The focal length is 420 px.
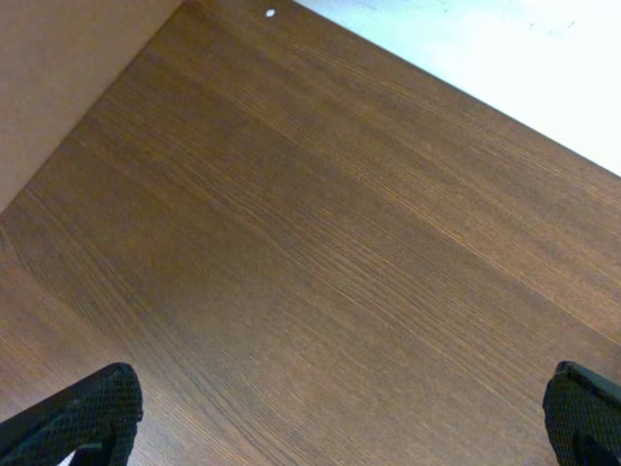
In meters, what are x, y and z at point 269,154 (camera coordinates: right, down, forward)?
(-0.044, -0.086, 0.469)

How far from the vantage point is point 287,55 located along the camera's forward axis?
0.498 m

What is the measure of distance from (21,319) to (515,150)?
55.0 cm

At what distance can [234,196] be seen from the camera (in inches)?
18.23

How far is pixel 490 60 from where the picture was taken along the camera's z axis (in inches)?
17.17

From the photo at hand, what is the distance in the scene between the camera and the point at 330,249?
0.430 m

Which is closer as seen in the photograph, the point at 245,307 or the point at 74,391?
the point at 74,391

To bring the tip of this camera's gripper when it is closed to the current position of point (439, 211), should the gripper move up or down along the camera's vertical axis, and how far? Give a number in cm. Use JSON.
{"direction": "up", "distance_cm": 5.6}

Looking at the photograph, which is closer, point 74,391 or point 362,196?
point 74,391

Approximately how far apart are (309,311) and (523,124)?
0.978 ft

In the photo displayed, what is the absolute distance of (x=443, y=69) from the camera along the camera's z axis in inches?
17.97

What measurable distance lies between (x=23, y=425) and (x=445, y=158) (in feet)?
1.390

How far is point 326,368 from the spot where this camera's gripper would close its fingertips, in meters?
0.320

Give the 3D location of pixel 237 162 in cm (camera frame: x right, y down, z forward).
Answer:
(-7.9, -7.8, 47.3)

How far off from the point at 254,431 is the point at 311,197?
235mm

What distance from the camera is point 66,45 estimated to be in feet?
1.526

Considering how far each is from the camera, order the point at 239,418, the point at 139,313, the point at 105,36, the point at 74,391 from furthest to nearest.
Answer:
the point at 105,36, the point at 139,313, the point at 239,418, the point at 74,391

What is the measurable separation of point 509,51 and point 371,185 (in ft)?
0.672

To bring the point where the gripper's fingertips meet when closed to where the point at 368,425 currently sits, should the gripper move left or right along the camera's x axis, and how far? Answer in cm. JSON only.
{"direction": "right", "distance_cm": 4.5}

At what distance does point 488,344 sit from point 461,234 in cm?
10.9

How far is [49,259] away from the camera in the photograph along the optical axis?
0.481m

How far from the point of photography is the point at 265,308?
1.397 ft

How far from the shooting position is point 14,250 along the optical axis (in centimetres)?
49.2

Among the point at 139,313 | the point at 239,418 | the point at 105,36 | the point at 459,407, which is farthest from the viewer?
the point at 105,36

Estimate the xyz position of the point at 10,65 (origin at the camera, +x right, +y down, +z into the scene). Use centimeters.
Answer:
(-28.8, -16.2, 43.3)

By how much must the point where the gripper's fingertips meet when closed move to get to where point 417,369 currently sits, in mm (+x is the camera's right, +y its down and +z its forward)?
(92, 94, 291)

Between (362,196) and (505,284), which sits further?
(362,196)
